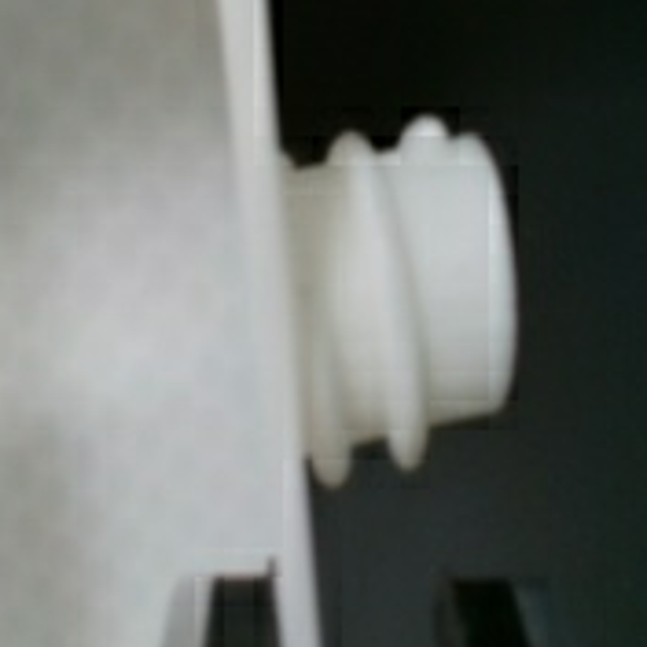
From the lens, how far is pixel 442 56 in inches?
3.95

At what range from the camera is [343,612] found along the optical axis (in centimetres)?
12.0

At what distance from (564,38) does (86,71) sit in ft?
0.27

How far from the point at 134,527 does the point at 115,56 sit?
0.04 metres

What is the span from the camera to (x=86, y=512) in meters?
0.10

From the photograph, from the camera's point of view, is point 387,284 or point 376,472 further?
point 376,472

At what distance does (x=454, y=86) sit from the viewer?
102 mm

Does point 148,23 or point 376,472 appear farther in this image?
point 376,472

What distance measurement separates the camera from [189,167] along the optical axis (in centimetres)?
9.9

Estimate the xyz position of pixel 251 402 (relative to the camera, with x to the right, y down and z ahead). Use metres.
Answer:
(-0.013, 0.008, 0.106)

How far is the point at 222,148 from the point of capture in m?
0.10

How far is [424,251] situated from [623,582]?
7.2 cm

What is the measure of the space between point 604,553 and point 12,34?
0.412ft

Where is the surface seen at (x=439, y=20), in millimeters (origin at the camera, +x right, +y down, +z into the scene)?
(20, -29, 99)

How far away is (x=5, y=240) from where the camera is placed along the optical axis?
0.321 ft

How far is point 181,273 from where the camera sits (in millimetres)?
101

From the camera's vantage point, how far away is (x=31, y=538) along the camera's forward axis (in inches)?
4.20

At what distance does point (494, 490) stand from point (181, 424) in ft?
0.20

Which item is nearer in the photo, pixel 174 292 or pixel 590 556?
pixel 174 292

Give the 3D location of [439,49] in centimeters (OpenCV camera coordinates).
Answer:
(2.0, -2.7, 10.0)
